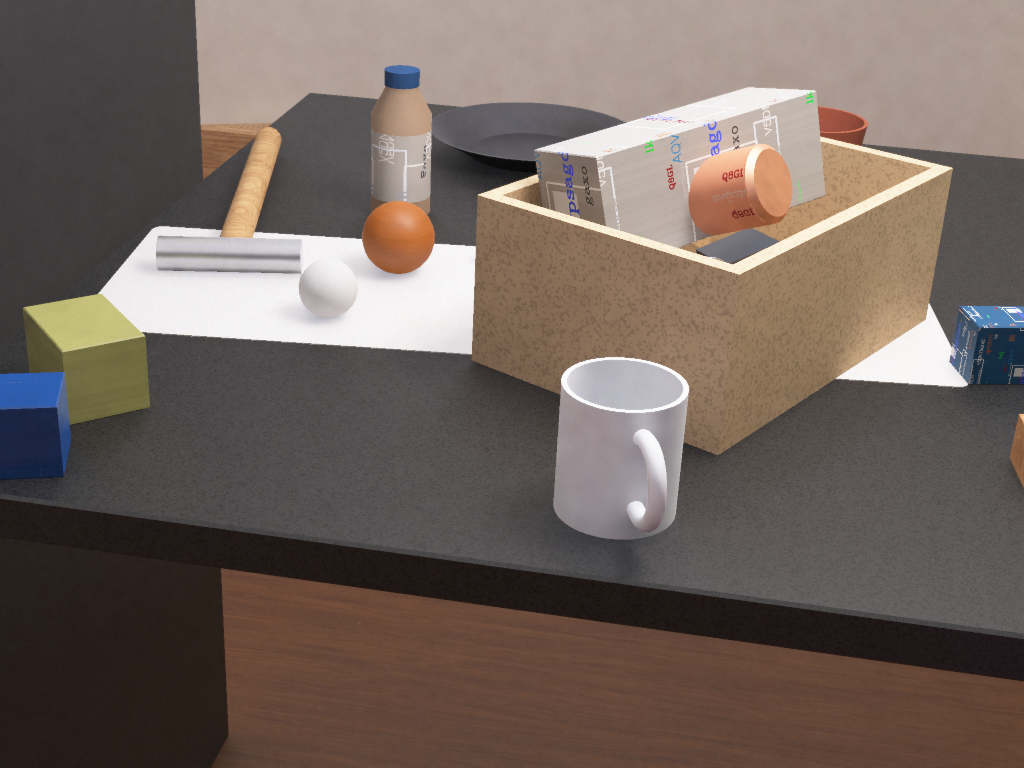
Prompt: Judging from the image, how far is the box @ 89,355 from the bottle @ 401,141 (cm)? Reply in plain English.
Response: It's about 43.0 cm.

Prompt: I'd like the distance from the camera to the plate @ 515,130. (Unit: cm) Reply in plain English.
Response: Around 154.0 cm.

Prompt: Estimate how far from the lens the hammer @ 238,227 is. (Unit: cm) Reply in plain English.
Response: 118.3 cm.

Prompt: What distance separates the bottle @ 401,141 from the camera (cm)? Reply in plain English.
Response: Estimated at 126.4 cm.

